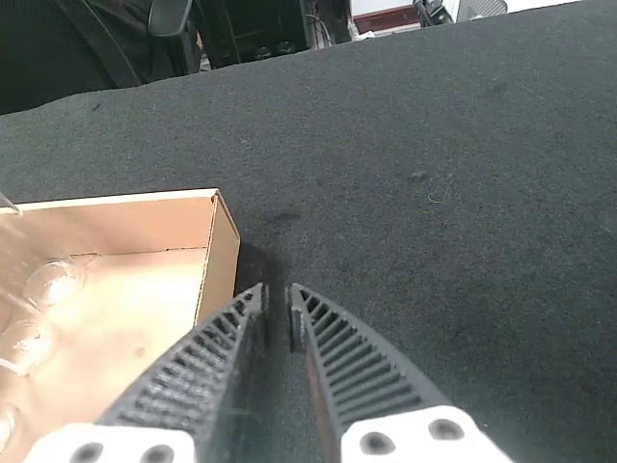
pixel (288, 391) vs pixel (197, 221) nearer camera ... Pixel (288, 391)
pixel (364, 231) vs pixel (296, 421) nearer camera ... Pixel (296, 421)
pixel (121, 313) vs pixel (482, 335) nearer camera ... Pixel (482, 335)
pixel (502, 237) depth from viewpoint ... 251 millimeters
